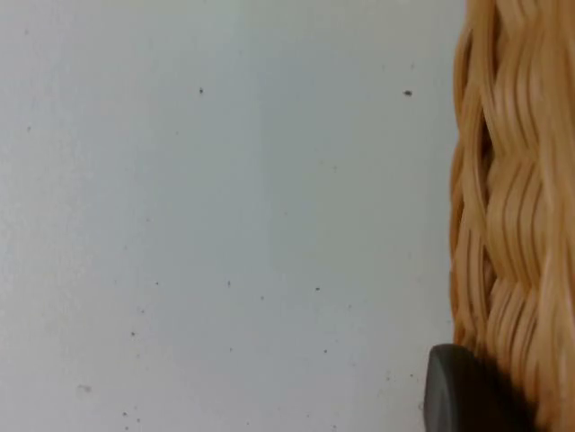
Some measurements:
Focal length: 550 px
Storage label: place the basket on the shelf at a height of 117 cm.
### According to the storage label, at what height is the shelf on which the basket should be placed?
117 cm

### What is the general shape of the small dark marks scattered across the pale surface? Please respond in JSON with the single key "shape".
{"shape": "speck-like"}

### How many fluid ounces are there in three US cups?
There are 24 US fluid ounces in three US cups.

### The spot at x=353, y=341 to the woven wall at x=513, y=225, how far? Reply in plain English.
Roughly 5 cm.

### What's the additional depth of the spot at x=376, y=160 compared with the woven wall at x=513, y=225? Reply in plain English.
The spot at x=376, y=160 is farther by 3 cm.

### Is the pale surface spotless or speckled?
Speckled

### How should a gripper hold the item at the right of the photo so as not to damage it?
Gently, without crushing the strands

